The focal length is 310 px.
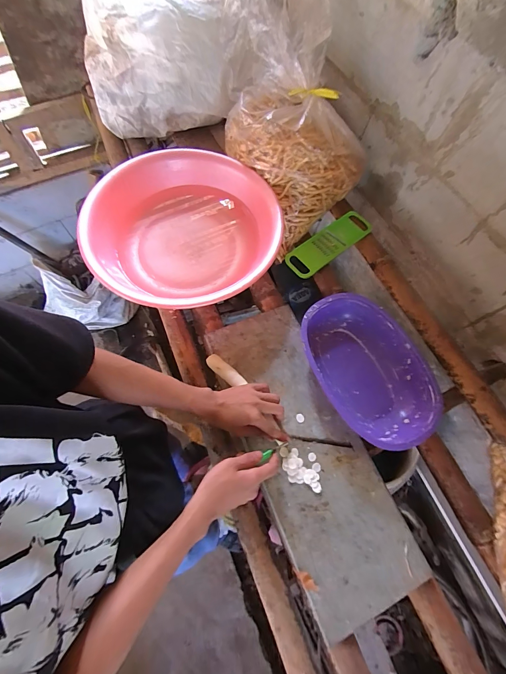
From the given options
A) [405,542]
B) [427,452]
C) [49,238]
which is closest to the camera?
[405,542]

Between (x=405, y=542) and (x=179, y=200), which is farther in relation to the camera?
(x=179, y=200)

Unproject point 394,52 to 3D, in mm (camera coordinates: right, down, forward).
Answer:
(313, -634, 643)

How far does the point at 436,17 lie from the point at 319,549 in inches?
38.93

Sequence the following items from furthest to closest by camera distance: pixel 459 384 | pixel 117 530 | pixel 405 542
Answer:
1. pixel 459 384
2. pixel 405 542
3. pixel 117 530

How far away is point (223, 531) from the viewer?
1.11m

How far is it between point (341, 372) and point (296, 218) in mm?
371

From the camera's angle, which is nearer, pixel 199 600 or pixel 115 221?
pixel 115 221

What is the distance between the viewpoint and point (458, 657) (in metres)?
0.54

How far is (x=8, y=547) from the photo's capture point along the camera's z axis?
259 millimetres

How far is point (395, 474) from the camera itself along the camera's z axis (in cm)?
86.4

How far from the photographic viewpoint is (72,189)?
1203mm

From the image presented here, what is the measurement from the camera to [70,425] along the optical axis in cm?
36.7

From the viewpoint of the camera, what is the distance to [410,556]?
0.56 m

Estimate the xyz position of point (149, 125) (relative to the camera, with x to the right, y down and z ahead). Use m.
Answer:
(-0.288, -0.589, 0.805)

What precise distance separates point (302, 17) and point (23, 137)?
38.54 inches

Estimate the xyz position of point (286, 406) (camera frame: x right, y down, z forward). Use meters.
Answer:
(0.064, 0.131, 0.623)

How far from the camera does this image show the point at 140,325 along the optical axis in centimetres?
158.1

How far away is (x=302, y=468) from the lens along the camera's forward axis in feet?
1.92

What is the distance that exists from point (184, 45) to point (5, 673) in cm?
105.3

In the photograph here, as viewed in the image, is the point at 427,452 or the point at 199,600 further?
the point at 199,600

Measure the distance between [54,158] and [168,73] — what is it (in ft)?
2.22

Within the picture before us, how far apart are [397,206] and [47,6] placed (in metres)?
1.11
